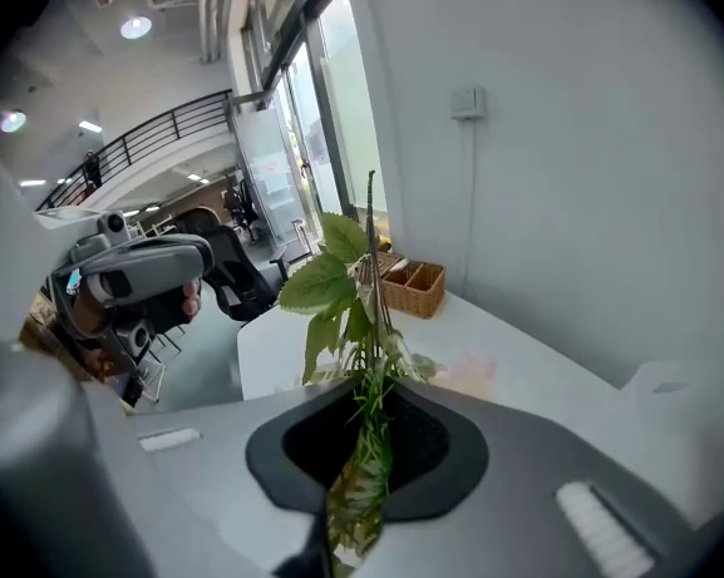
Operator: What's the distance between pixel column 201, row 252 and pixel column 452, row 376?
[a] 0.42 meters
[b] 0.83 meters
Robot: [a]
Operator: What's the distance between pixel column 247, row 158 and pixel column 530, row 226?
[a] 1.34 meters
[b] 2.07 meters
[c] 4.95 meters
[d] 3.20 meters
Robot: [d]
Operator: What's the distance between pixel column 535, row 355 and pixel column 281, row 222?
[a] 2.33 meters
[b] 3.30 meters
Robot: [b]
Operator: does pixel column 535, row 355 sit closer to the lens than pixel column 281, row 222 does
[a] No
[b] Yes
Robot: [b]
